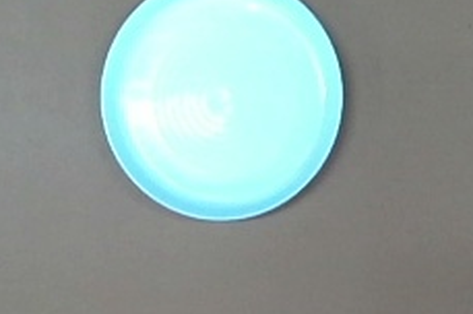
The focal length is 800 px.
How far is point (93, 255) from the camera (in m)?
0.650
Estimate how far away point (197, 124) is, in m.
0.625
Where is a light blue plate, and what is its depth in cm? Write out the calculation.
Pixel: (222, 83)
Edge pixels: (102, 97), (341, 97)
Span in the image = 341 - 102 = 239 px
Real span ~ 18.4 cm
Depth = focal length * real span / span in the image = 800 * 18.4 / 239 = 61.6 cm
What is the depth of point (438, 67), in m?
0.615
